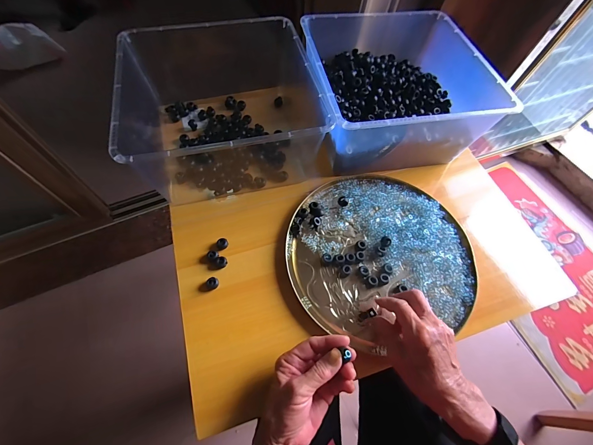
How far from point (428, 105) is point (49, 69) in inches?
68.07

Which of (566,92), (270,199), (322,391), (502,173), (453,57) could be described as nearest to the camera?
(322,391)

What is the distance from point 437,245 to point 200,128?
490 millimetres

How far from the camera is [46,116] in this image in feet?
4.52

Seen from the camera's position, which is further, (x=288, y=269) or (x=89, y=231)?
(x=89, y=231)

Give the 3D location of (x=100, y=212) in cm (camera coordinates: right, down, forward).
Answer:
(-66.7, -3.3, 93.8)

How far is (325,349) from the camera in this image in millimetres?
325

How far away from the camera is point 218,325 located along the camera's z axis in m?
0.39

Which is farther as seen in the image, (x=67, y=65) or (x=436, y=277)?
(x=67, y=65)

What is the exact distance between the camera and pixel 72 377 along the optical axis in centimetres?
82.8

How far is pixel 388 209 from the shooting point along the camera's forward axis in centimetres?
47.8

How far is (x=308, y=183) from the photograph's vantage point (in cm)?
50.0

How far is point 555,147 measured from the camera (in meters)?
1.21

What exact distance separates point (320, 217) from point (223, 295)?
197mm

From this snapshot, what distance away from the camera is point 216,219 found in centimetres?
45.8

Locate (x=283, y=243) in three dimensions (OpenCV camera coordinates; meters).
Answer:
(-0.020, 0.033, 0.432)

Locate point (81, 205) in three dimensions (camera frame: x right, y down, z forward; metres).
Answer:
(-0.680, -0.053, 0.869)

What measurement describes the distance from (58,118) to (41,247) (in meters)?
0.91

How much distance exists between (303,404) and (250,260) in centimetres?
20.8

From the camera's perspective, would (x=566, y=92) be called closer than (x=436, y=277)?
No

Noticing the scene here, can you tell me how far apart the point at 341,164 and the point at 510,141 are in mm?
1014

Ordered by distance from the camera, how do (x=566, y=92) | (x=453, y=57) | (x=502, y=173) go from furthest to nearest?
(x=502, y=173) > (x=566, y=92) > (x=453, y=57)

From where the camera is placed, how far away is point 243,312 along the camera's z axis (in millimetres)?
400
